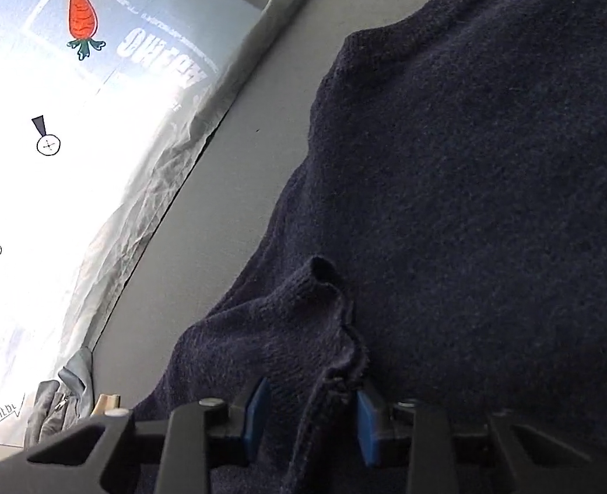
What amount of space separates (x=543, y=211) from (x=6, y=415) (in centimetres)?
86.3

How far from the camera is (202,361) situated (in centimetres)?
18.2

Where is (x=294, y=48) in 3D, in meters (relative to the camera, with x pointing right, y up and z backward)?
(-0.008, 0.150, -0.304)

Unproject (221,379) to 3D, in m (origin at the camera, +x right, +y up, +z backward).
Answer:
(-0.034, -0.054, -0.171)

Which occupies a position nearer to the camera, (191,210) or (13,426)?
(191,210)

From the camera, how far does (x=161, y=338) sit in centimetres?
36.0

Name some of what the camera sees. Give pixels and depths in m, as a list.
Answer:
- navy sweater (536,163): 0.109 m
- carrot sheet (81,11): 0.281 m

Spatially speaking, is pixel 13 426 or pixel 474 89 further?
pixel 13 426

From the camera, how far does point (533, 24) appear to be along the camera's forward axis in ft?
0.381

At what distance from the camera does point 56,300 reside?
21.02 inches

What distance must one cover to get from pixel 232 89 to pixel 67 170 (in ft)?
0.627

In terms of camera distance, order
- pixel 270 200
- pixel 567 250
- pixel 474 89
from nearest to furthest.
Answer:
pixel 567 250, pixel 474 89, pixel 270 200

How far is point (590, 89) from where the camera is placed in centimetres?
9.9

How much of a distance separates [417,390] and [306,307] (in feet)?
0.170

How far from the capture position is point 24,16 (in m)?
0.264

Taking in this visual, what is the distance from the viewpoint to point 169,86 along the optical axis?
14.38 inches

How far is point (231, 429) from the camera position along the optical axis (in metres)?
0.093

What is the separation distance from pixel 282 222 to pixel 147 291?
270 mm
